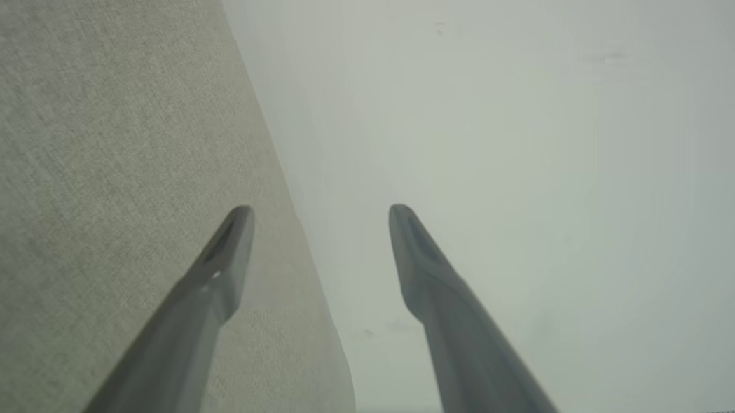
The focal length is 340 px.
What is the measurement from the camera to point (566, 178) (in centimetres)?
69.3

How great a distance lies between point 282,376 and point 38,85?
0.31 m

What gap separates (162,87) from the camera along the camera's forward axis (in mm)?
208

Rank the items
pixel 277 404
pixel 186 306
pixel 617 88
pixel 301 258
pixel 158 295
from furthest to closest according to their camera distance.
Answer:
pixel 617 88
pixel 301 258
pixel 277 404
pixel 158 295
pixel 186 306

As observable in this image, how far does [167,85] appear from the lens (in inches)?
8.37

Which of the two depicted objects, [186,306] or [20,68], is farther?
[20,68]

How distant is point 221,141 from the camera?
0.909 feet

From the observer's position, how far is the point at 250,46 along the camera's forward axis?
21.34 inches

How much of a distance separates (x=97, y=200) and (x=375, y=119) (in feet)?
1.69

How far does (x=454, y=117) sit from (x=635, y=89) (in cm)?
30.0

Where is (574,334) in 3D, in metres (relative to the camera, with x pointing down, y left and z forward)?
(0.345, -0.554, 0.973)

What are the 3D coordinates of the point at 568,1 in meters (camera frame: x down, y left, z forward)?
(-0.307, -0.301, 0.514)

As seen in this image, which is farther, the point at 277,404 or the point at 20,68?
the point at 277,404

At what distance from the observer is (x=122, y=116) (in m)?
0.17

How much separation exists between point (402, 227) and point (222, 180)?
0.21 metres

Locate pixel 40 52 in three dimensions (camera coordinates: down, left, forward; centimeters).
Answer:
(-6.7, 14.2, 12.9)

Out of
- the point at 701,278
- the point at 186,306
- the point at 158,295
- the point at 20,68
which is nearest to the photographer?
the point at 186,306

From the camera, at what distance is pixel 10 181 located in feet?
0.38

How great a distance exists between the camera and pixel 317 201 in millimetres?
723

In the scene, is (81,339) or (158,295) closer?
(81,339)

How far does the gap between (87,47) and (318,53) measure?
44.2 centimetres

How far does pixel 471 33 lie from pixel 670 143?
436 millimetres

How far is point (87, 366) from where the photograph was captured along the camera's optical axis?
0.14 meters
